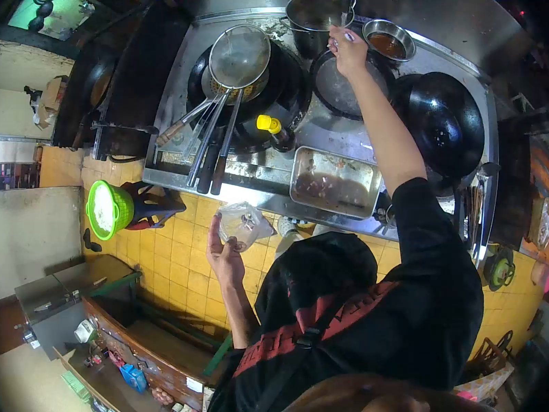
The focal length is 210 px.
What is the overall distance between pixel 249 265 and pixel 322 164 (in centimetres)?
103.9

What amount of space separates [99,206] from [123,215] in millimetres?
244

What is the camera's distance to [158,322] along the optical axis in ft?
5.189

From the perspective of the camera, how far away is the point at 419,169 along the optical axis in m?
0.296

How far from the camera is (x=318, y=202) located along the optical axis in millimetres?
669

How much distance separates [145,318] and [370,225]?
6.843ft

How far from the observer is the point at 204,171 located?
59.6 centimetres

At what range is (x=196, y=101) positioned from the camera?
63.4 centimetres

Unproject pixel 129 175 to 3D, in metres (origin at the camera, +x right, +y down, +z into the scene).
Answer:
(-1.321, -0.281, 1.596)

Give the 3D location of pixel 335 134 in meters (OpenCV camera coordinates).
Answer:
(0.209, -0.239, 0.666)

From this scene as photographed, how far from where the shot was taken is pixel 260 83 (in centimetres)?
65.1

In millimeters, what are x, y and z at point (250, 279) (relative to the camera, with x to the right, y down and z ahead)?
(-176, 540, 1497)

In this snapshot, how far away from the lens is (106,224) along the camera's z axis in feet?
3.379

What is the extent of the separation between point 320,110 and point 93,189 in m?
1.317

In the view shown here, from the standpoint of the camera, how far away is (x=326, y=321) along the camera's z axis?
246mm

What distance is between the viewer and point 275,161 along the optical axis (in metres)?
0.709

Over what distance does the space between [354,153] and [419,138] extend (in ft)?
0.771

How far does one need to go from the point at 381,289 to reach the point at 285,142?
16.07 inches
